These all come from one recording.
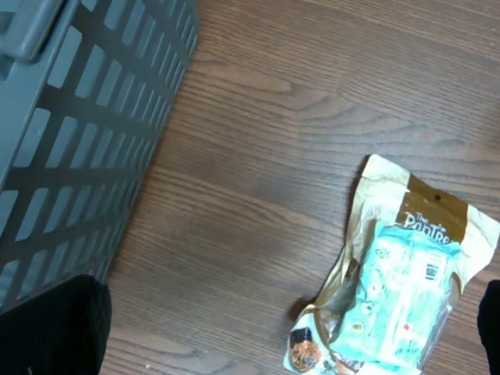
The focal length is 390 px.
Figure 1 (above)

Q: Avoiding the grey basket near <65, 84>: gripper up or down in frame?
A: Down.
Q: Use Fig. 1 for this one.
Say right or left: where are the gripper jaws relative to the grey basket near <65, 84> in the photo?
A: Right.
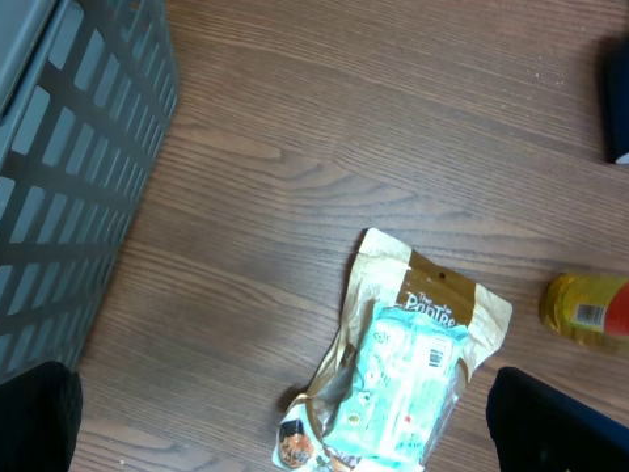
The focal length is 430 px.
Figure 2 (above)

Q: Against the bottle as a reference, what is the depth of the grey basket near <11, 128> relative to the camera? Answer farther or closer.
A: Closer.
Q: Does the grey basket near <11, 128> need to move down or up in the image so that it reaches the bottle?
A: Down.
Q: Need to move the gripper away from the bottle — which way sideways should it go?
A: Left.
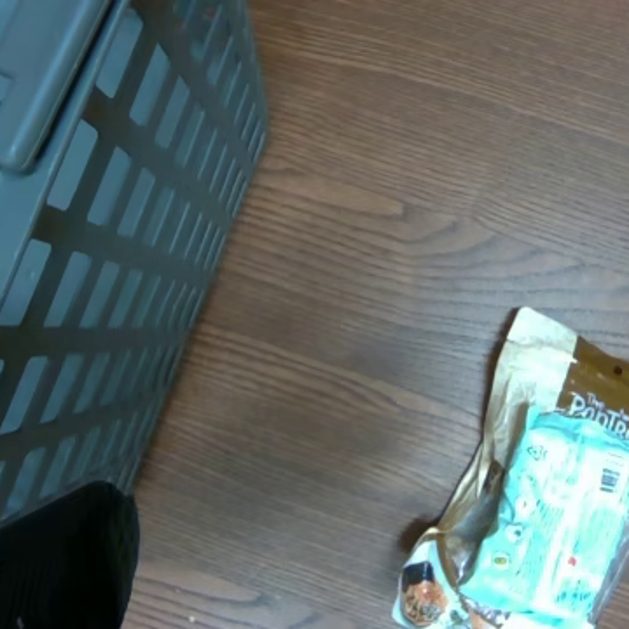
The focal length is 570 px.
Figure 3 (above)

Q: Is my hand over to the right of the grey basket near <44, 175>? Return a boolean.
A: True
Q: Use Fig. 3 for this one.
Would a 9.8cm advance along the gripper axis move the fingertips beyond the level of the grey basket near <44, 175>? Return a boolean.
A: True
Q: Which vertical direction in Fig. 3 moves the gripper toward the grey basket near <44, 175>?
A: Up.
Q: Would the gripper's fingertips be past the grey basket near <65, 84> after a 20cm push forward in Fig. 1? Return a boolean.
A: True
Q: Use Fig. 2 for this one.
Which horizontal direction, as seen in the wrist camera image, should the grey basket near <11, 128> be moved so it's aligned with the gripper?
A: Right.
